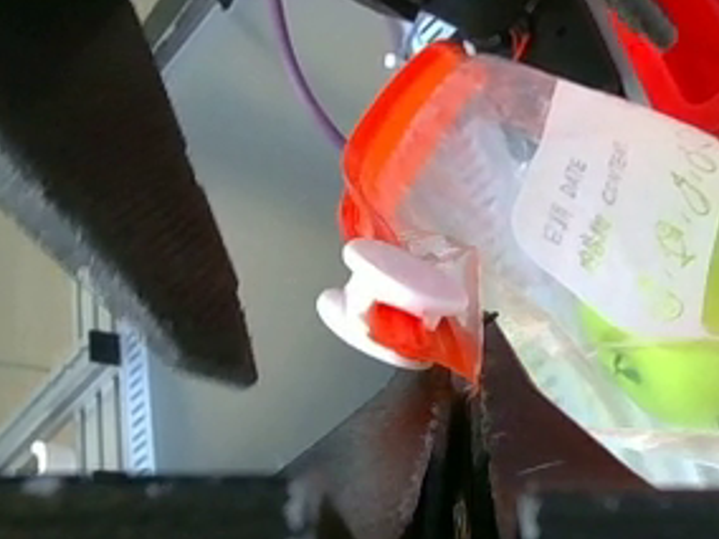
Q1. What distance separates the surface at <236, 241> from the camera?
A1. 69.7 cm.

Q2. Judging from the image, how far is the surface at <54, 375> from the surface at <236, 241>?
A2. 19.5 cm.

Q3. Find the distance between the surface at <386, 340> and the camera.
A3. 14.8 cm.

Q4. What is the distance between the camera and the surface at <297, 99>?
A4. 67.1 cm.

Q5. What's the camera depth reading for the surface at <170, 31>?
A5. 77.9 cm.

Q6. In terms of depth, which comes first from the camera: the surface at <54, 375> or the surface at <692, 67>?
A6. The surface at <692, 67>.

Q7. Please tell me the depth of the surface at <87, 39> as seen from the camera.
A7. 15.2 cm.

